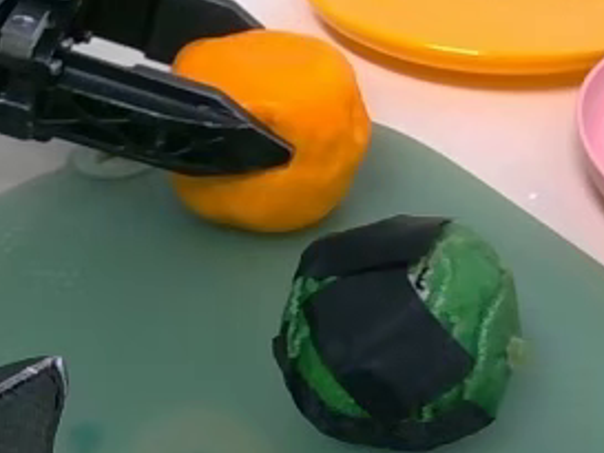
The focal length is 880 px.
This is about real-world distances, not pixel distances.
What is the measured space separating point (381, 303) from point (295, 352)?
0.03 metres

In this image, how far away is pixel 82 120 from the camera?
0.27 metres

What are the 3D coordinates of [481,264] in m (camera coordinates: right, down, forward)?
(0.044, 0.010, 0.216)

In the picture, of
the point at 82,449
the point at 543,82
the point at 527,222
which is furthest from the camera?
the point at 543,82

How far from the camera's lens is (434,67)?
1.309 ft

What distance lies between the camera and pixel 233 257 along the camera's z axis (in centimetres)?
29.9

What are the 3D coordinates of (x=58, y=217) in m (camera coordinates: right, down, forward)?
(-0.089, -0.003, 0.321)

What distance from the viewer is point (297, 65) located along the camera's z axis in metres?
0.29

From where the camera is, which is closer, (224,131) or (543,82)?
(224,131)

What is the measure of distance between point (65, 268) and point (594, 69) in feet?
0.75

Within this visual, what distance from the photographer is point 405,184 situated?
0.33 metres

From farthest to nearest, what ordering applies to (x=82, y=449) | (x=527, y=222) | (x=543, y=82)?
1. (x=543, y=82)
2. (x=527, y=222)
3. (x=82, y=449)

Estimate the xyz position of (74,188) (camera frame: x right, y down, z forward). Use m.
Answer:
(-0.087, -0.014, 0.336)

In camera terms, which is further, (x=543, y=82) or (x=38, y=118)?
(x=543, y=82)

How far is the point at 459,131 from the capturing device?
36.9 centimetres

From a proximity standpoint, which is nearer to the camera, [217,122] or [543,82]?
[217,122]

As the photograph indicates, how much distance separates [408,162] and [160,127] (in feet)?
0.38

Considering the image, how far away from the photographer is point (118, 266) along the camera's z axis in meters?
0.30

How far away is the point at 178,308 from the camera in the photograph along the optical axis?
0.28m

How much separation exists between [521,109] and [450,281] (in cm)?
19.3

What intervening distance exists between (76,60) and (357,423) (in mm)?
138

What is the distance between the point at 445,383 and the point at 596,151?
0.17 metres

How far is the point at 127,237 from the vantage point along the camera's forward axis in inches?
12.21
